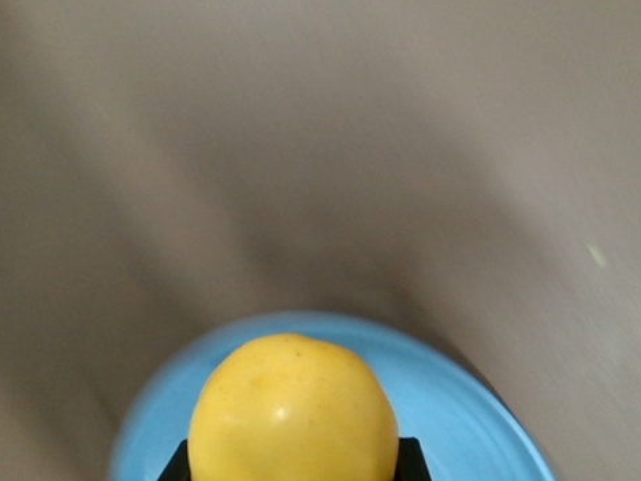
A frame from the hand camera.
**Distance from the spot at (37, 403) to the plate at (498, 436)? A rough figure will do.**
About 9 inches

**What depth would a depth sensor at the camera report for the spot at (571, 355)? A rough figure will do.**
About 8 inches

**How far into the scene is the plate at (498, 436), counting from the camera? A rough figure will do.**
About 8 inches

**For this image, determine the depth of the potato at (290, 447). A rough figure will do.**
About 5 inches

